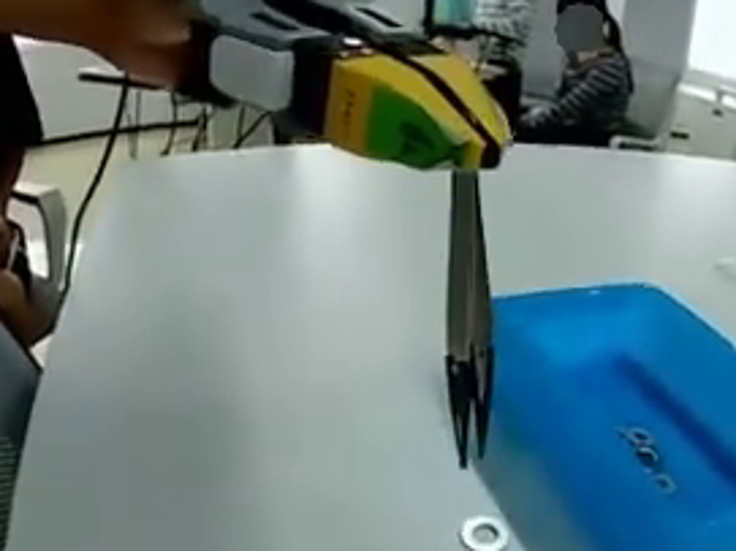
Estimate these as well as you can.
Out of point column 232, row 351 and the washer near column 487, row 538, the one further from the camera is point column 232, row 351.
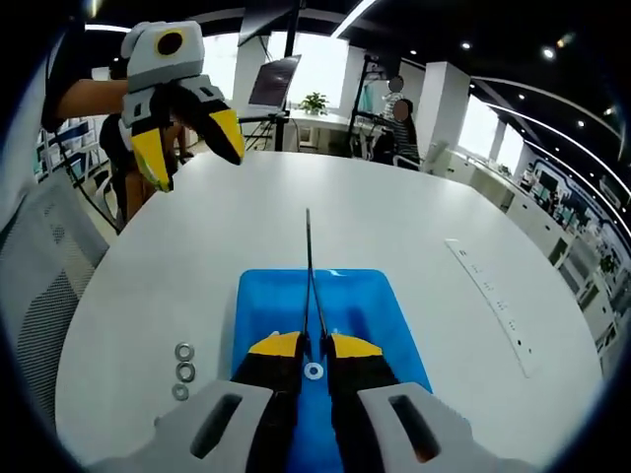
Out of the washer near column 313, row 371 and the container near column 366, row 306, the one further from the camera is the container.
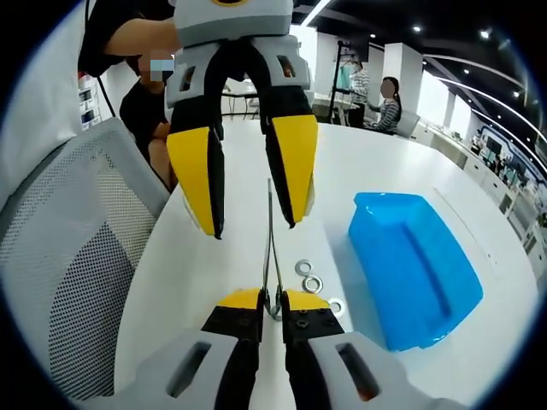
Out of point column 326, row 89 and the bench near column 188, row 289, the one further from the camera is point column 326, row 89.
